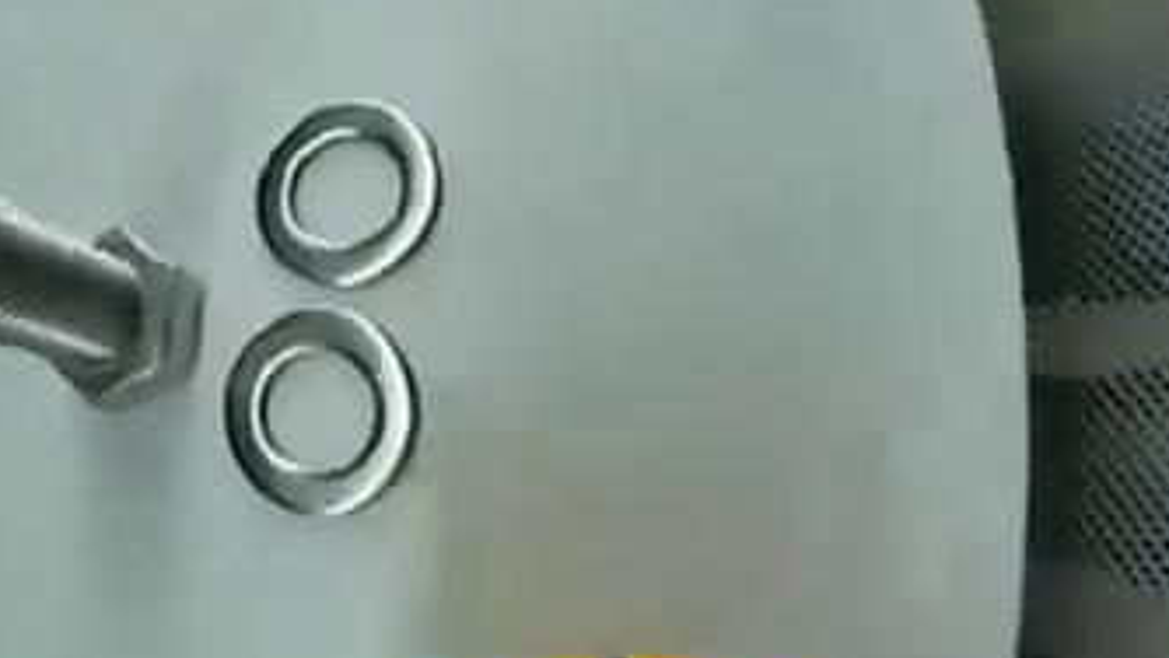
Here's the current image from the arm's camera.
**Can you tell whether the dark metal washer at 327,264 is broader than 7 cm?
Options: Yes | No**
No

